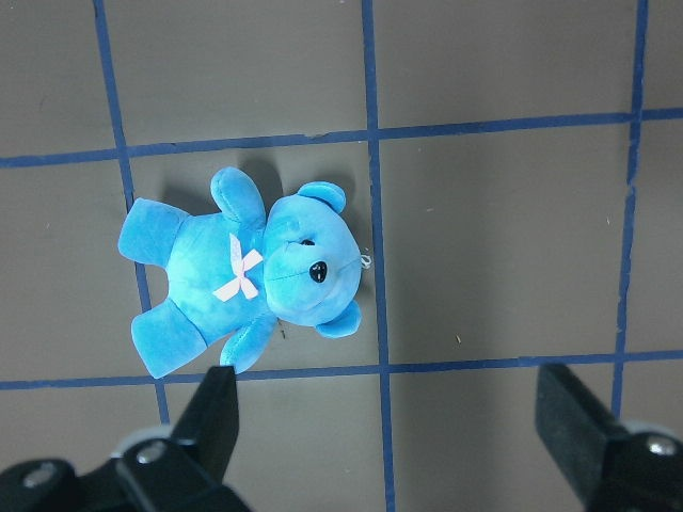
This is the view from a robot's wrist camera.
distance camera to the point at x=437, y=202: 46.9 centimetres
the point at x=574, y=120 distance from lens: 45.3 centimetres
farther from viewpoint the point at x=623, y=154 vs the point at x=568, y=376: the point at x=623, y=154
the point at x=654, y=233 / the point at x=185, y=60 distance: 47.0 centimetres
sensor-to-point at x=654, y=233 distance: 46.9 centimetres
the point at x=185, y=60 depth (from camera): 45.4 centimetres
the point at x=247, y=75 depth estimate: 45.5 centimetres
